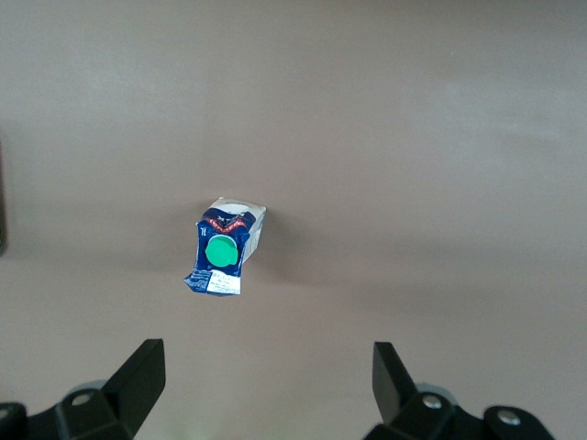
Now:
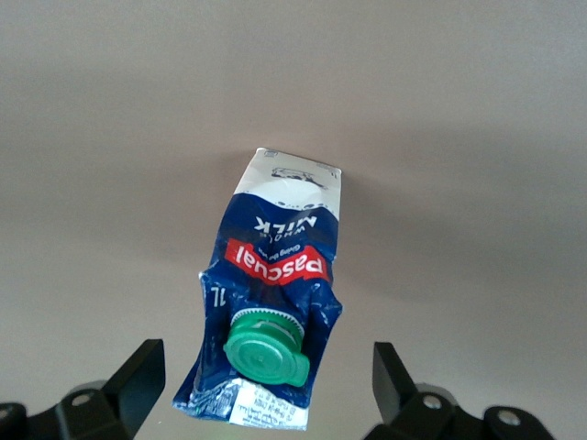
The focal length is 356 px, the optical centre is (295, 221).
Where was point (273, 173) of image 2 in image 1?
[226, 202]
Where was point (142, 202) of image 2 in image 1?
[151, 233]
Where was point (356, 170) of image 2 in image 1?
[275, 208]
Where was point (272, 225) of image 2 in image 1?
[225, 219]
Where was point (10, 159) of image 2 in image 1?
[73, 211]
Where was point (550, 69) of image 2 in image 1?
[360, 152]
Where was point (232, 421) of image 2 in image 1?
[208, 290]
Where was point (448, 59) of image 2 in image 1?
[311, 149]
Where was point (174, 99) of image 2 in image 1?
[174, 173]
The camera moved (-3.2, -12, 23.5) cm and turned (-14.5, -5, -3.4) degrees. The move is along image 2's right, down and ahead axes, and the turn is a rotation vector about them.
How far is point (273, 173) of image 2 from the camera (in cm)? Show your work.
In image 1: (226, 202)
Lens distortion: small
Corrected for the turn = (226, 202) rotated by (14.5, 5, 3.4) degrees = (259, 106)
Shift in y = 106 − 173 = -67 px
Pixels from centre = 106 − 221 = -115 px
Depth = (focal length × move down − pixels from centre × move ahead) / shift = (356 × (-12) − (-115) × 23.5) / (-67) = (-4272 − (-2702.5)) / (-67) = -1569.5 / (-67) = 23.4 cm
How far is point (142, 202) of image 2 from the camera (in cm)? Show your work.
In image 1: (151, 233)
Lens distortion: small
Corrected for the turn = (151, 233) rotated by (14.5, 5, 3.4) degrees = (185, 135)
Shift in y = 135 − 202 = -67 px
Pixels from centre = 135 − 221 = -86 px
Depth = (focal length × move down − pixels from centre × move ahead) / shift = (356 × (-12) − (-86) × 23.5) / (-67) = (-4272 − (-2021)) / (-67) = -2251 / (-67) = 33.6 cm
